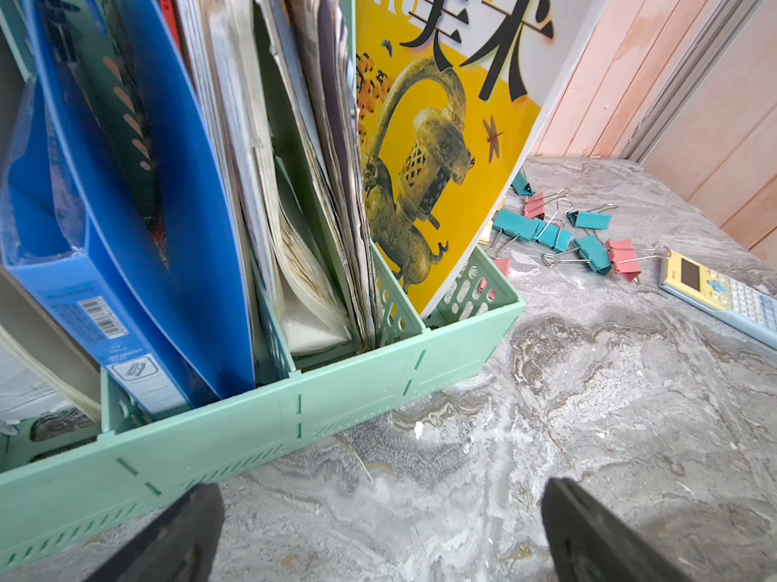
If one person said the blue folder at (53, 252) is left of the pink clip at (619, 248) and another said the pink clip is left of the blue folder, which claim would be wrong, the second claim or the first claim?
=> the second claim
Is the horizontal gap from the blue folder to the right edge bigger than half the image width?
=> yes
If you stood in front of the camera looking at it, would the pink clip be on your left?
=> yes
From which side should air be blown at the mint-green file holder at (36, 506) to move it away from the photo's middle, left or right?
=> right
